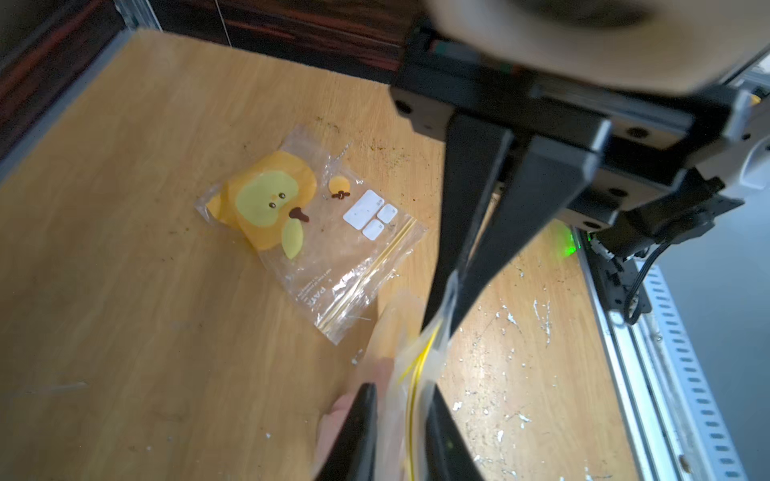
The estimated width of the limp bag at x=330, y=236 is 20.4 centimetres.
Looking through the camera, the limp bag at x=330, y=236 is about 32.9 centimetres away.
